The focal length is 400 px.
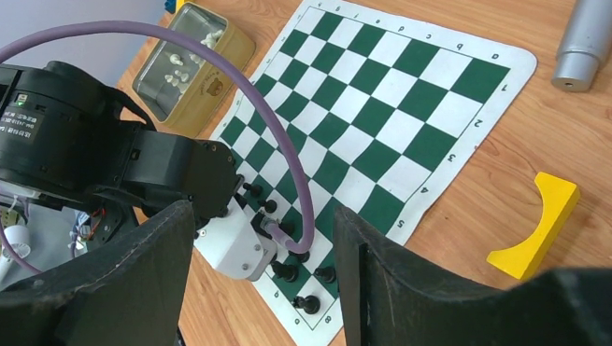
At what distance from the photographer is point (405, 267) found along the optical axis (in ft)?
0.284

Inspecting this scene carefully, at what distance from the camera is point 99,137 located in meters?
0.264

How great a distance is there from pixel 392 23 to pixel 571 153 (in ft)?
0.760

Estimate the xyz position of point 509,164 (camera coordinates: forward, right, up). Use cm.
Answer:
(33.2, 16.2, 0.7)

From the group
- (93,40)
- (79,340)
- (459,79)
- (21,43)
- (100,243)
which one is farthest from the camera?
(93,40)

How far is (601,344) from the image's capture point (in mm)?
32

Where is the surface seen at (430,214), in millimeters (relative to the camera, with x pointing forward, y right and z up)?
(356, 107, -35)

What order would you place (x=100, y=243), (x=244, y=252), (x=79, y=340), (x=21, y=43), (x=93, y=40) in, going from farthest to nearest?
(x=93, y=40), (x=100, y=243), (x=244, y=252), (x=21, y=43), (x=79, y=340)

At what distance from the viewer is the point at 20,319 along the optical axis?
0.158ft

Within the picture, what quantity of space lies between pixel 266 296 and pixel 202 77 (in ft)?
1.051

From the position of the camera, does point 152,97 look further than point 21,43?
Yes

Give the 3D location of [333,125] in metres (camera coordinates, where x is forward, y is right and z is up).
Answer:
(0.452, 0.030, 0.054)

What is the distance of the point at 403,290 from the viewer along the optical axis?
71mm

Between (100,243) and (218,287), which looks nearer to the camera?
(218,287)

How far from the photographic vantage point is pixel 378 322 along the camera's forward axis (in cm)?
8.0

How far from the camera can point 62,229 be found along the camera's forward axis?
77.7 centimetres

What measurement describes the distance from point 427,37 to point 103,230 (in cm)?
58.8

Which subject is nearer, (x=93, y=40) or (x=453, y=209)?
(x=453, y=209)

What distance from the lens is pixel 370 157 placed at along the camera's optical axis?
40.9cm

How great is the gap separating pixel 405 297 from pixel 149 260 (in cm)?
6.1

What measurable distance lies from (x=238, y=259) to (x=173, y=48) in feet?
1.622

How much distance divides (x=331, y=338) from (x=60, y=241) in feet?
2.120

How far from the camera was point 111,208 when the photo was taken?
2.231 feet
